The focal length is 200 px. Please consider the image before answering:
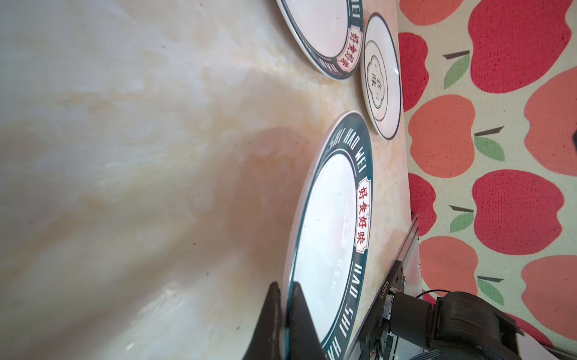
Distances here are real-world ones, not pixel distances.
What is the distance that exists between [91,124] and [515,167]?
667 mm

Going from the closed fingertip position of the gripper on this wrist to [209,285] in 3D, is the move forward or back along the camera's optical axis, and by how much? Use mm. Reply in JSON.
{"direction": "forward", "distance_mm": 31}

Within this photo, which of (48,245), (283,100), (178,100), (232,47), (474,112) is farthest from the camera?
(474,112)

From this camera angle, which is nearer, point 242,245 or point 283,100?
point 242,245

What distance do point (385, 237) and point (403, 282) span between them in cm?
12.7

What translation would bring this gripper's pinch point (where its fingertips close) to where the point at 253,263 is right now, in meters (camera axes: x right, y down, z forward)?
(-0.023, 0.010, 0.056)

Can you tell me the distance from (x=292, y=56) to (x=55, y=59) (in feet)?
0.50

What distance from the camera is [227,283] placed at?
134mm

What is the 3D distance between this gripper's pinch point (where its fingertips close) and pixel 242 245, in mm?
58

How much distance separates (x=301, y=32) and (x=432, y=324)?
0.39 m

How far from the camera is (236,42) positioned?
14.1cm

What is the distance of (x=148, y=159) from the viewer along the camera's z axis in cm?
10.2

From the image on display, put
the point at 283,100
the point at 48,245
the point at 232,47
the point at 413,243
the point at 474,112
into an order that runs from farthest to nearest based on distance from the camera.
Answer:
the point at 413,243 > the point at 474,112 > the point at 283,100 > the point at 232,47 > the point at 48,245

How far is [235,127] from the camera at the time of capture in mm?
140

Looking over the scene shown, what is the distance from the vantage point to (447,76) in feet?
1.53

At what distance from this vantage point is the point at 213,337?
12.7cm

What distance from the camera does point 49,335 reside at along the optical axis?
3.07 inches

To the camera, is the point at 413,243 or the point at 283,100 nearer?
the point at 283,100

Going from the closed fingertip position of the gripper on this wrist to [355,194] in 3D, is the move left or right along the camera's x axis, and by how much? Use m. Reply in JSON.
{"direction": "right", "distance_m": 0.072}

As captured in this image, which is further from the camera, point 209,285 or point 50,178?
point 209,285

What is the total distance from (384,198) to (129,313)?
1.237 feet

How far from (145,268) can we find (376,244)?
1.092 ft

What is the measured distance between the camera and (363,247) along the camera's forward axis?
0.21 m

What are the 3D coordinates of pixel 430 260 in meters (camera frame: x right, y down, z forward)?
(0.421, 0.229, 0.579)

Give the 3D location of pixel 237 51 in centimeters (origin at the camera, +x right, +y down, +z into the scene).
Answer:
(-3.3, -8.2, 14.2)

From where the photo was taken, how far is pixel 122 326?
94mm

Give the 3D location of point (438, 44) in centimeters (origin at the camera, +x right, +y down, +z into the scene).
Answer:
(35.6, -28.5, 46.5)
